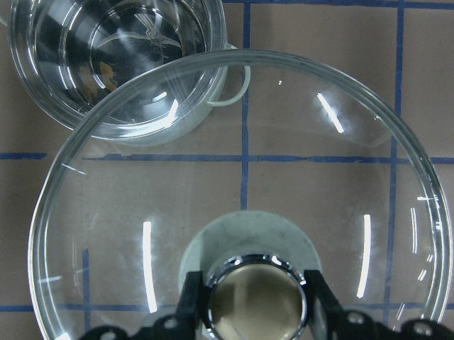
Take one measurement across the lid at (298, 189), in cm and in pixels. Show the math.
True span ≈ 23.1 cm
Edges: (39, 198), (439, 185)
Span in pixels = √((439 - 39)² + (198 - 185)²) = 400 px
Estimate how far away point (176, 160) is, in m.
0.501
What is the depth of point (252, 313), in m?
0.140
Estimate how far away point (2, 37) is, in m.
0.479
